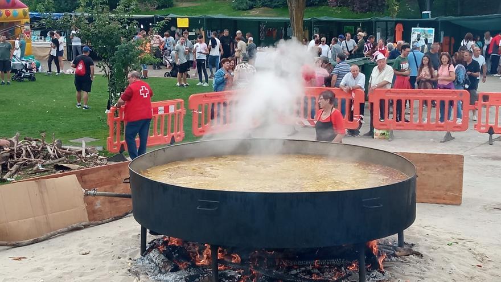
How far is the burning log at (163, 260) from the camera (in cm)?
719.5
